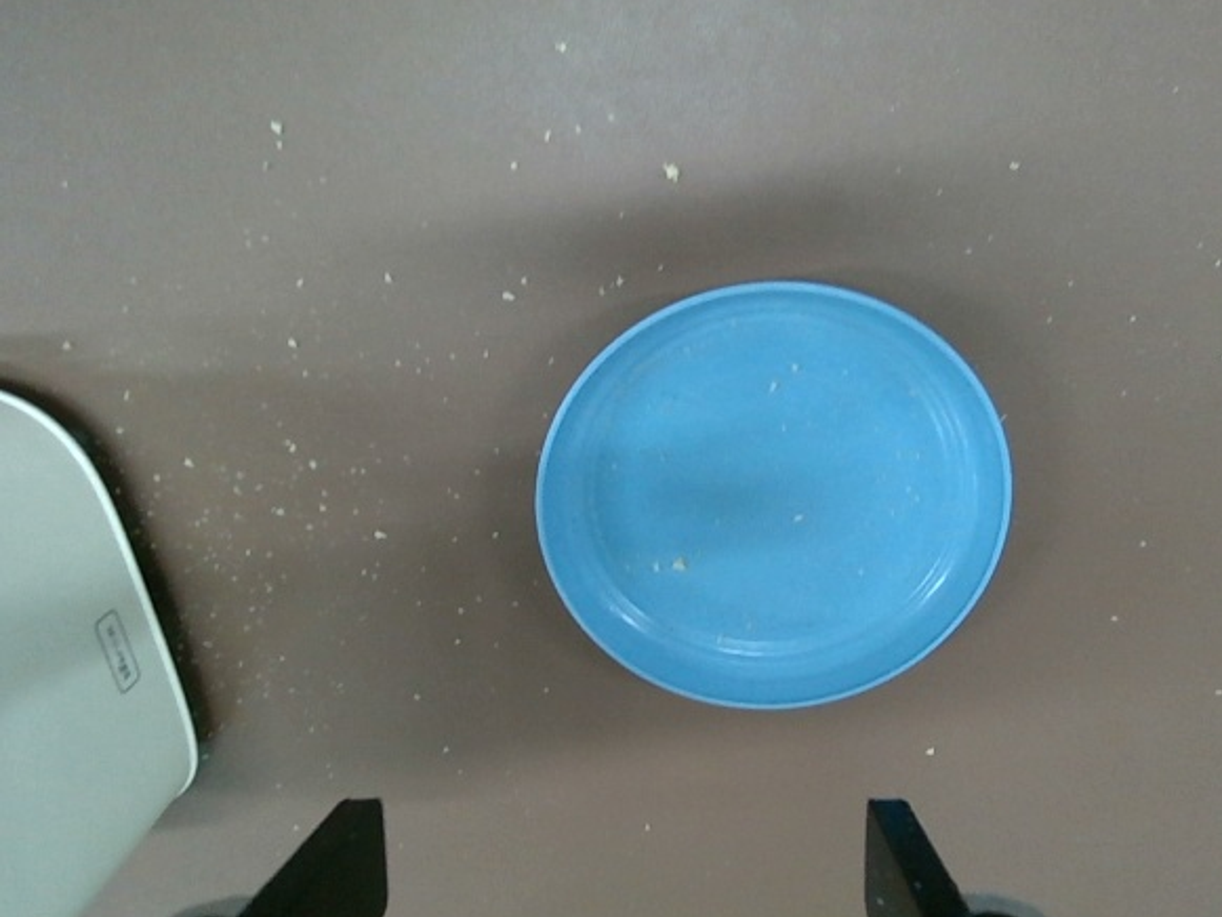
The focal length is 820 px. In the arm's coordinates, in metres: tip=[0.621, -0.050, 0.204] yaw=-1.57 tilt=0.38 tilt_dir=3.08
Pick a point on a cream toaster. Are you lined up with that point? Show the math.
Cream toaster: pixel (74, 688)
Spot straight below the gripper: (665, 438)
Gap right in the picture ≈ -0.242 m
Gap up in the picture ≈ -0.080 m
Picture right, in the arm's axes = (cos(yaw), sin(yaw)) = (cos(-1.57), sin(-1.57)) = (0.001, -1.000)
Picture up, in the arm's axes = (-sin(yaw), cos(yaw)) = (1.000, 0.001)
Move = gap right · picture right + gap up · picture up = -0.242 · (0.001, -1.000) + (-0.080) · (1.000, 0.001) = (-0.080, 0.242) m
Goal = tip + move = (0.621, -0.050) + (-0.080, 0.242) = (0.541, 0.192) m
Distance to move = √((-0.080)² + 0.242²) = 0.255 m
Lined up (within 0.02 m)? 0.255 ≥ 0.02, so no
